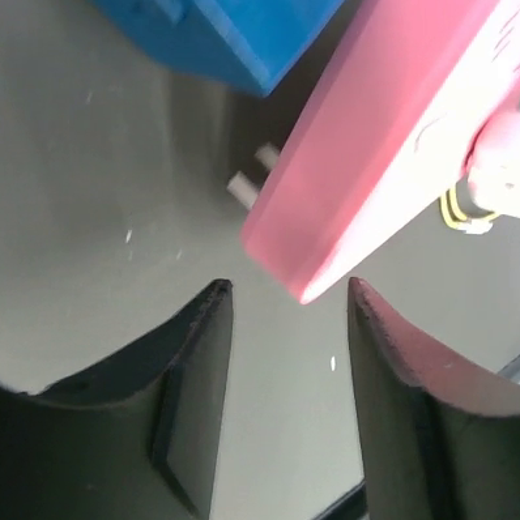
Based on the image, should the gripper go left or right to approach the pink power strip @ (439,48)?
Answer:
right
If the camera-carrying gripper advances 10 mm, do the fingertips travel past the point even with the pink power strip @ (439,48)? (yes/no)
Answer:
no
